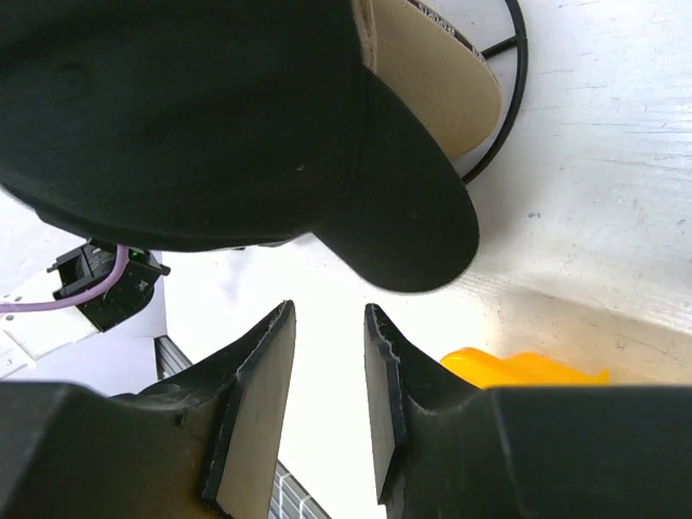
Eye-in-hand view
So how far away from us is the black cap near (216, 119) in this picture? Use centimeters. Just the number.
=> 13.2
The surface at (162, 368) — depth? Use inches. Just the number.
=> 35.3
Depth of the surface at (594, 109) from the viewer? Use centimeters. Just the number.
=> 19.9
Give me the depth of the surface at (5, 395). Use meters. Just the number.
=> 0.034
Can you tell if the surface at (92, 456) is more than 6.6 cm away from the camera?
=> no
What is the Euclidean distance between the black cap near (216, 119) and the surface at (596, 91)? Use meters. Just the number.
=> 0.175
